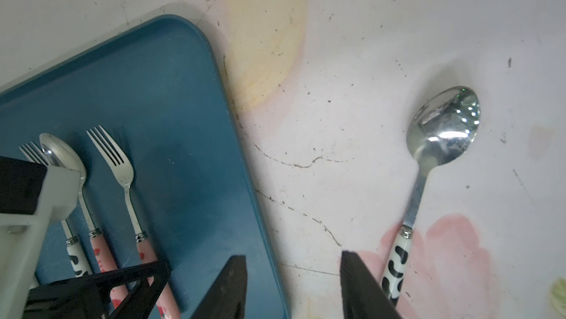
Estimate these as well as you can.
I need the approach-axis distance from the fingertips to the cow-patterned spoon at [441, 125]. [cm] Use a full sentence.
In the gripper's forward direction, the gap from the tips to the cow-patterned spoon at [441, 125] measures 7.1 centimeters.
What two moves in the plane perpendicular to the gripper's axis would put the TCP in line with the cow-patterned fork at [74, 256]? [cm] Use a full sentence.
Aligning the claw with the cow-patterned fork at [74, 256] in the gripper's frame takes 21.6 centimeters left and 13.4 centimeters down.
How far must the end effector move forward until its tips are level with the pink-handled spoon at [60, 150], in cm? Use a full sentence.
Along the tool axis, the pink-handled spoon at [60, 150] sits beyond the tool tip by 12.9 centimeters.
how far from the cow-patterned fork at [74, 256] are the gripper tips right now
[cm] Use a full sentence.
The separation between the fingertips and the cow-patterned fork at [74, 256] measures 27.5 centimeters.
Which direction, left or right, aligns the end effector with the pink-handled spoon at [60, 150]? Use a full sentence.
From the hand's current position, the pink-handled spoon at [60, 150] is to the left.
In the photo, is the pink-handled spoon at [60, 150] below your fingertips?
No.
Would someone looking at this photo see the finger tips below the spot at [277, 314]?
No.
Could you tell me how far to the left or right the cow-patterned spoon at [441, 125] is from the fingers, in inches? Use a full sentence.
To be in line with the cow-patterned spoon at [441, 125], the fingertips should slide 3.4 inches right.
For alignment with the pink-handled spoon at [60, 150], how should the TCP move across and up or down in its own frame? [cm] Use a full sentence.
To line the gripper up with the pink-handled spoon at [60, 150] in its own frame, it should move 20.9 centimeters left and 3.3 centimeters down.
